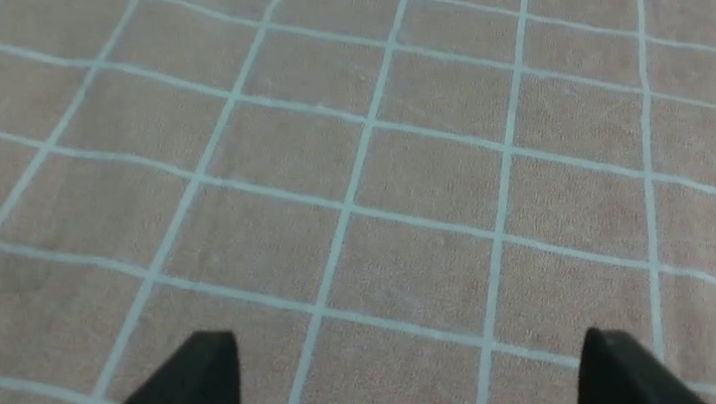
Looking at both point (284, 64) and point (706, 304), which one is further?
point (284, 64)

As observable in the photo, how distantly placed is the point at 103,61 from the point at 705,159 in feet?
0.680

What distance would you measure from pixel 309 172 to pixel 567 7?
0.465 ft

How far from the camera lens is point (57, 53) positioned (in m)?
0.308

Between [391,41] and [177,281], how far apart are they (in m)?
0.129

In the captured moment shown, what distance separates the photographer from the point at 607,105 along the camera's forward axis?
320mm

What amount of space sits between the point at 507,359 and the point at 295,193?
0.264 feet

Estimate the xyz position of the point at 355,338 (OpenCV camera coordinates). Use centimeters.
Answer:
(-0.1, 3.6, 24.5)

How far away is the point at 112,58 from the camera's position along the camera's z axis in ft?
1.015

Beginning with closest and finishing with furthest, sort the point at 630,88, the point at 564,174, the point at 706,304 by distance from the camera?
the point at 706,304
the point at 564,174
the point at 630,88

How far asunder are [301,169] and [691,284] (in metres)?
0.123

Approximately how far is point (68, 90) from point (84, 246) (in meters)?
0.066

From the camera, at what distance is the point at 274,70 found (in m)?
0.315

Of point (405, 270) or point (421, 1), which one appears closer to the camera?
point (405, 270)

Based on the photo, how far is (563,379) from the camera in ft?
0.800

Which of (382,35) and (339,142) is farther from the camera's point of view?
(382,35)

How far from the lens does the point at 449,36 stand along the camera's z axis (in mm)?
337

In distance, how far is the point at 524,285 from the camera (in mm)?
263

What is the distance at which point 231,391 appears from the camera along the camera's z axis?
0.113 meters

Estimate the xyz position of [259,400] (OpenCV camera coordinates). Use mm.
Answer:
(-24, 49, 230)

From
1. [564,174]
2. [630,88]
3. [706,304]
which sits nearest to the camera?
[706,304]

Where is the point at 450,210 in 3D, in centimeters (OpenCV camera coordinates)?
(2.8, 0.2, 28.0)

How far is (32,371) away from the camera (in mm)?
229
